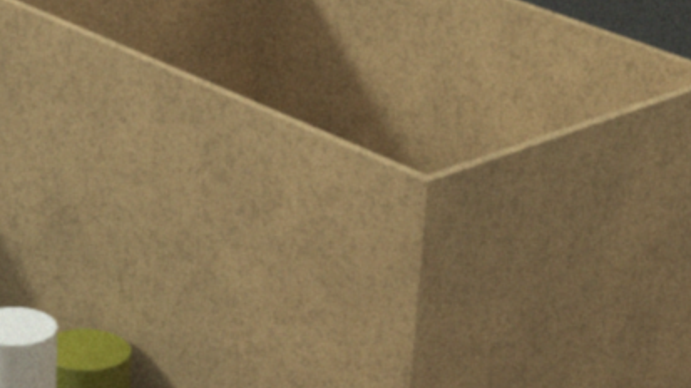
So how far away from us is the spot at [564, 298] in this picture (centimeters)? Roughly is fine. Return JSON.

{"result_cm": 102}

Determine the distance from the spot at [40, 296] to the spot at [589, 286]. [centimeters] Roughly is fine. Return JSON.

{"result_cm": 26}

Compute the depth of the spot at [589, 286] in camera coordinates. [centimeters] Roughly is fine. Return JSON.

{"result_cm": 103}

